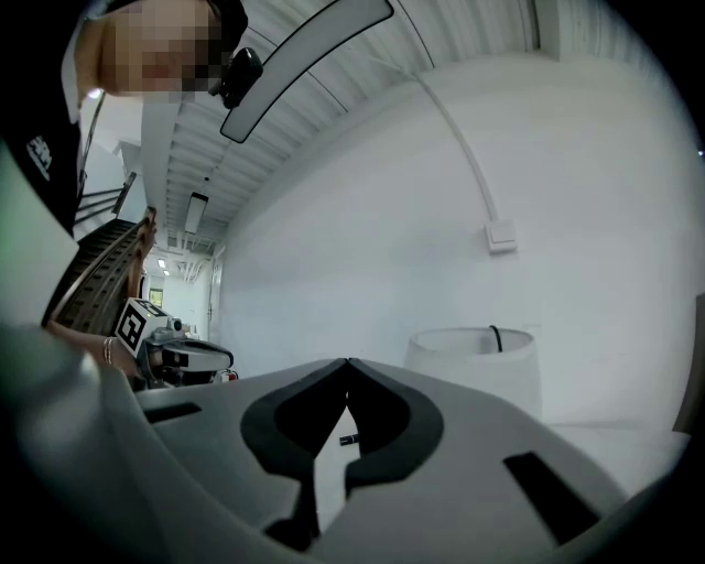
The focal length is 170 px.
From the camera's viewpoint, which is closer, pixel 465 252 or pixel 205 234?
pixel 465 252

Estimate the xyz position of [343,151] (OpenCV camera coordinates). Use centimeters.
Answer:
(-5.5, -82.6, 91.9)

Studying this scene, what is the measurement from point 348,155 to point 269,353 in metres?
1.436

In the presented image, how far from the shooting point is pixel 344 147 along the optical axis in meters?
0.920

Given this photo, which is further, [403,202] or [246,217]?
[246,217]

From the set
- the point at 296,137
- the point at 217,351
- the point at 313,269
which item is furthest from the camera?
the point at 296,137

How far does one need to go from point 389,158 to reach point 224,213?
2909 mm

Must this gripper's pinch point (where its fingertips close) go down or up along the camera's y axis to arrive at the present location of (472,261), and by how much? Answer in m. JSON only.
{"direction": "up", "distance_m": 0.109}

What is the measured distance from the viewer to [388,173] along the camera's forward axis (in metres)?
0.693

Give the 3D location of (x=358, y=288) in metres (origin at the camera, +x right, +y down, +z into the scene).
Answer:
(0.029, 0.037, 0.707)

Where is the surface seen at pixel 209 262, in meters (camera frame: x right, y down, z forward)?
(-3.509, -0.412, 3.383)

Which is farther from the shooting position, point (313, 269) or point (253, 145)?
point (253, 145)

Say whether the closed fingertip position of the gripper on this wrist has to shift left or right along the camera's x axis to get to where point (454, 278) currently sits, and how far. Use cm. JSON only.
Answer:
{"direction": "right", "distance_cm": 33.8}

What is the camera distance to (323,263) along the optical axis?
85.8cm

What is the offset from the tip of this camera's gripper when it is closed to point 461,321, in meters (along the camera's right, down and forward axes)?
(0.348, 0.077, 0.351)

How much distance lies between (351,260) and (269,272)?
80.0cm

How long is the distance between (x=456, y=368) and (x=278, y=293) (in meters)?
1.151

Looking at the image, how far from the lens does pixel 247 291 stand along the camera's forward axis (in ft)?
4.833

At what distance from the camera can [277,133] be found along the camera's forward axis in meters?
1.150

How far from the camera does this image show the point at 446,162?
0.532 metres

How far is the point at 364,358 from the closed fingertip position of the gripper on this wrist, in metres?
0.602

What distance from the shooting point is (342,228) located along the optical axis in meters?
0.813

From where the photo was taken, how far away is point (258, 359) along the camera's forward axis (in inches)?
47.25

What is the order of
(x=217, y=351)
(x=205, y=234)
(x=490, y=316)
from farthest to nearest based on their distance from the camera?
1. (x=205, y=234)
2. (x=490, y=316)
3. (x=217, y=351)

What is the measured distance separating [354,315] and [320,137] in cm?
145.4

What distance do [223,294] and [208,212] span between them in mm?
1473

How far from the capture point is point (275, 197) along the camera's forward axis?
1.399 metres
